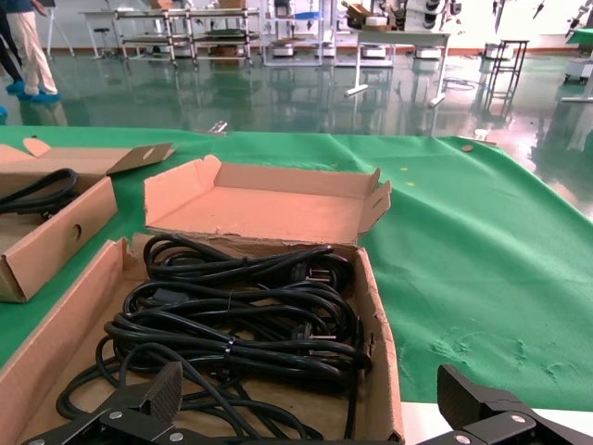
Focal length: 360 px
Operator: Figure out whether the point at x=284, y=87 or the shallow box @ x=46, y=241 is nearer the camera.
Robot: the shallow box @ x=46, y=241
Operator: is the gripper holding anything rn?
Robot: Nothing visible between the fingers.
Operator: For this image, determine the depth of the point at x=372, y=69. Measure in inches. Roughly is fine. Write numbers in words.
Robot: one hundred seventy-four inches
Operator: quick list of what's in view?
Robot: Open cardboard boxes, coiled black power cables, a green-covered table, gripper fingers, and background tables, shelves, a stool and people's legs.
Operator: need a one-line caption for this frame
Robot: Wrist-camera view of bundled black power cords in an open cardboard box on a green surface.
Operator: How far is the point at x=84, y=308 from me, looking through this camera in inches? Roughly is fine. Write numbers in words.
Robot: twelve inches
